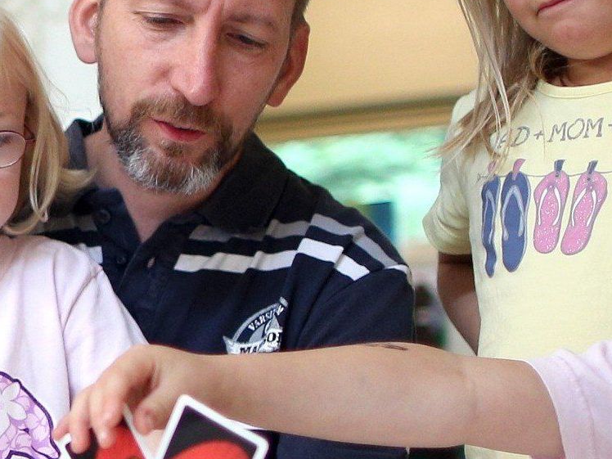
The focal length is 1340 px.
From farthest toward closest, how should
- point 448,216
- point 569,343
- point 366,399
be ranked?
point 448,216, point 569,343, point 366,399

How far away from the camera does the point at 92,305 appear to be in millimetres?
1565

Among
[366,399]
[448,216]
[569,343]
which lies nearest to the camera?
[366,399]

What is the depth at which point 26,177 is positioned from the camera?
5.33 ft

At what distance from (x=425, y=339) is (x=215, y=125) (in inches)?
106

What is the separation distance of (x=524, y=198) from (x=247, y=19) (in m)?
0.43

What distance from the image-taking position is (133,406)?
40.6 inches

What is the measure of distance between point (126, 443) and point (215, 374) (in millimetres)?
90

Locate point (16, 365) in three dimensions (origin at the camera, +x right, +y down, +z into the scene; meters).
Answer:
(-0.32, 0.15, 1.52)

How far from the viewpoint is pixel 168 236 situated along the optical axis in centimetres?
167

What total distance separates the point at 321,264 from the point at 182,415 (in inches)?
27.6

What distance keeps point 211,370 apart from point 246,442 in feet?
0.44

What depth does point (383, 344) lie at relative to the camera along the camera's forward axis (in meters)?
1.16

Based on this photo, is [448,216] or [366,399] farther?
[448,216]

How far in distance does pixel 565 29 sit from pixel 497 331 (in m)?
0.36

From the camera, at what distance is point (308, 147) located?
5387 millimetres

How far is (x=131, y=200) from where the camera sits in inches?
68.7

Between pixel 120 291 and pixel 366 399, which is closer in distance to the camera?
pixel 366 399

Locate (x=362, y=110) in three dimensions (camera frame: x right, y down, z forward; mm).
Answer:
(225, -468, 5305)

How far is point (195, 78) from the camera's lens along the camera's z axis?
1.65 meters

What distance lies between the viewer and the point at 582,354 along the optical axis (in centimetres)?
124

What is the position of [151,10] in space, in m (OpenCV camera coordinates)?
(-0.19, -0.27, 1.70)
